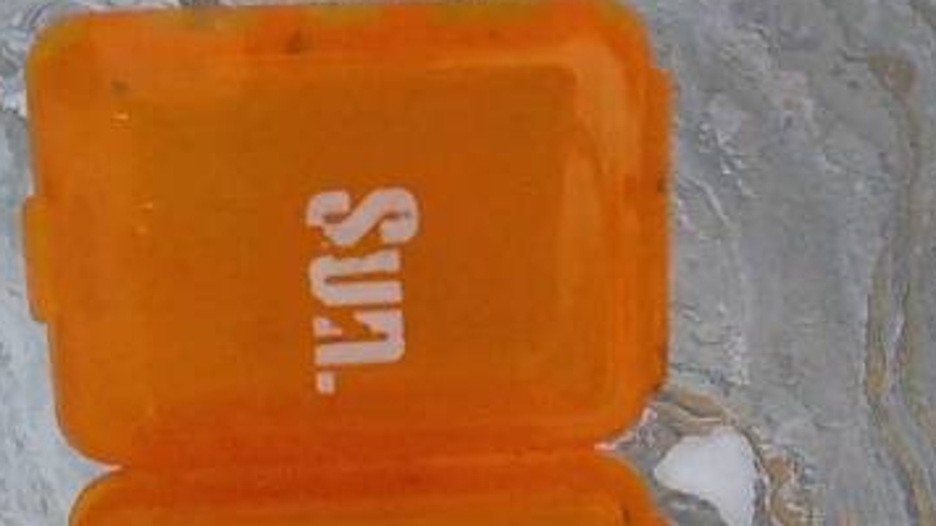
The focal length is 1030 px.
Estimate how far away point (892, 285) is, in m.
0.205
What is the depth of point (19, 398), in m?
0.258
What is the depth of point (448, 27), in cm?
6.2
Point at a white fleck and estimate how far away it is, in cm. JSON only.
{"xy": [711, 466], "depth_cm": 21.0}
